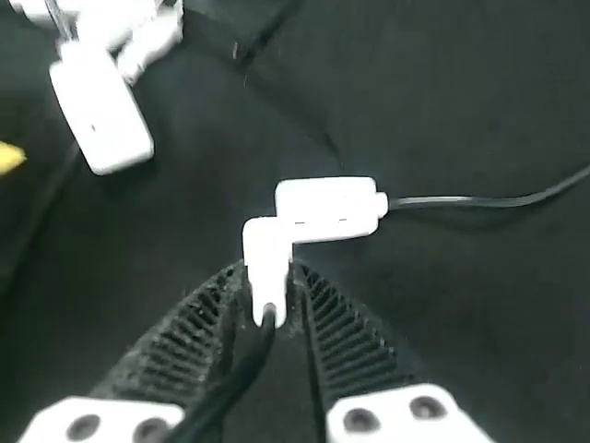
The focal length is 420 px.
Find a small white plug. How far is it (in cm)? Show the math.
Position in the image: (265, 234)
Opposite edges: (247, 272), (288, 272)
Size in pixels = 288 - 247 = 41 px
Real size ~ 1.2 cm
Distance from the camera = focal length * real size / size in pixels = 420 * 1.2 / 41 = 12.3 cm
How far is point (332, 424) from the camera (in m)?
0.074
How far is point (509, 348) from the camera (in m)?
0.240
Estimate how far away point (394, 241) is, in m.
0.233
